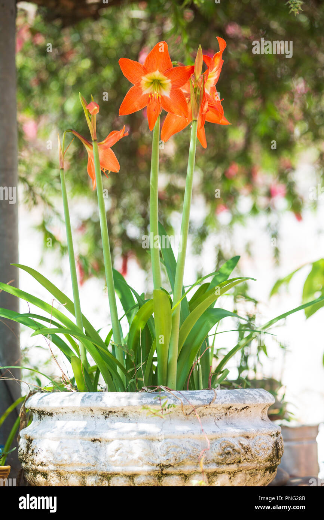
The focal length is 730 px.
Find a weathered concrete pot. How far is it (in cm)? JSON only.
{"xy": [150, 439], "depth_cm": 102.6}
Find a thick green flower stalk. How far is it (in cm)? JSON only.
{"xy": [70, 248], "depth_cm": 120.2}
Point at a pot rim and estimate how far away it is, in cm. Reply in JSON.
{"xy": [149, 398], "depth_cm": 105.0}
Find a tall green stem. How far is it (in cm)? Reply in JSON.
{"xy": [182, 262], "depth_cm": 110.3}
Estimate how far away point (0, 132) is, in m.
1.544
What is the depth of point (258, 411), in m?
1.117
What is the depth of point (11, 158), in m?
1.546
